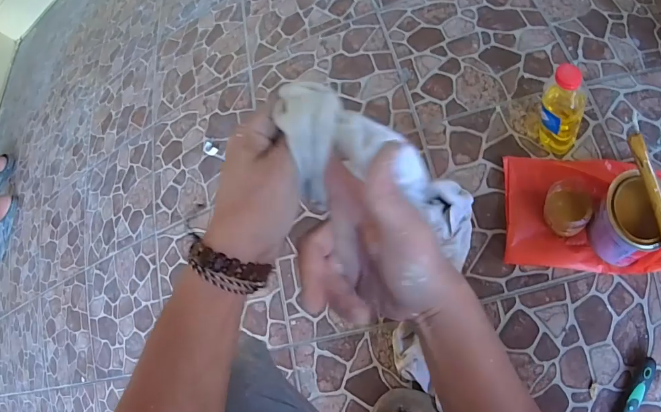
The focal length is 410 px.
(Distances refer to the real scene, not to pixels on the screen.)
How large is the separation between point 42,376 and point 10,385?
32.1 centimetres

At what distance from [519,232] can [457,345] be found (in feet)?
1.129

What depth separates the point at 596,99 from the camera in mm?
553

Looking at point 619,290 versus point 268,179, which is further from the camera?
point 619,290

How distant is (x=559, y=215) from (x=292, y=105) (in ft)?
1.412

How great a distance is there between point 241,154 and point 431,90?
20.11 inches

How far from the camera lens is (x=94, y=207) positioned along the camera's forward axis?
0.995 meters

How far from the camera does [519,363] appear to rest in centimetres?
50.5

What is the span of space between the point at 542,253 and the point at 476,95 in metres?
0.278

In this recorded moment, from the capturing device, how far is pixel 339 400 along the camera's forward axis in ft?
1.944

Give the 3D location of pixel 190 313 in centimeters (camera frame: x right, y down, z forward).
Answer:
(-8.7, 6.4, 24.1)

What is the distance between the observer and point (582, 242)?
1.685 feet

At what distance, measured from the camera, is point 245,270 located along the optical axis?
25.0 centimetres

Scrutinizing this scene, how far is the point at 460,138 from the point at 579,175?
0.646 ft

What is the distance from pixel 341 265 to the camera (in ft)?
0.902

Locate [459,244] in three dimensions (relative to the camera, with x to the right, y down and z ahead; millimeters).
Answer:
(169, 48, 523)

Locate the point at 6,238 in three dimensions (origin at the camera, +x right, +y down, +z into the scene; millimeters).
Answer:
(-1244, 54, 1231)

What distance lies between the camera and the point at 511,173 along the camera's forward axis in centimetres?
57.1

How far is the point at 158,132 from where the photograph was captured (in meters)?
0.941
